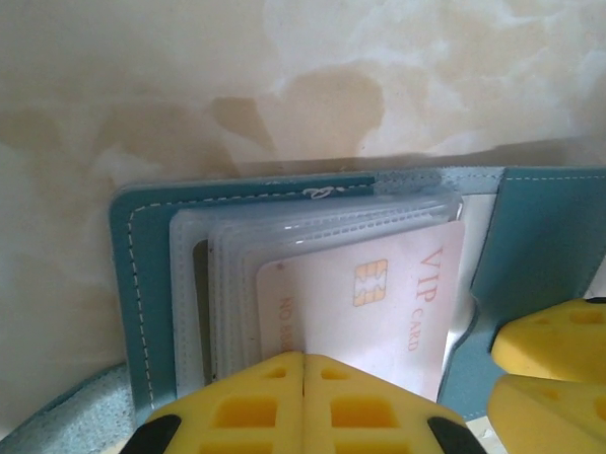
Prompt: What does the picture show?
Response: Yellow gripper fingers are over an open teal card holder with clear plastic sleeves and a pale pink VIP card, on a beige marbled surface.

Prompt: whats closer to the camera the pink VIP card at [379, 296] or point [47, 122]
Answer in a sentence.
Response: The pink VIP card at [379, 296] and point [47, 122] differ in depth, and the closer of them is point [47, 122].

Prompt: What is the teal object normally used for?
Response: Holding and carrying cards.

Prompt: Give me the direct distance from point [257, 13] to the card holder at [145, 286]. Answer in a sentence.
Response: The real-world distance between point [257, 13] and the card holder at [145, 286] is approximately 57 millimeters.

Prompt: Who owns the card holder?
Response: The photo can't tell who owns it.

